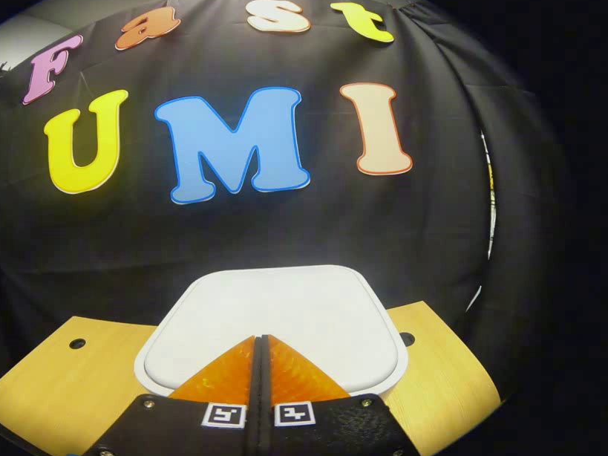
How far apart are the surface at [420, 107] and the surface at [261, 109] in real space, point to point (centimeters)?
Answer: 46.8
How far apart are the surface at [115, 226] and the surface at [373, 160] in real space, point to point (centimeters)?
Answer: 69.8
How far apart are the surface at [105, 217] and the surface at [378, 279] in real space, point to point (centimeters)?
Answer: 78.9
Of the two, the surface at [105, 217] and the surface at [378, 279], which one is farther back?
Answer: surface at [378, 279]
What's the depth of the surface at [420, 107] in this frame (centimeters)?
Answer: 56.0
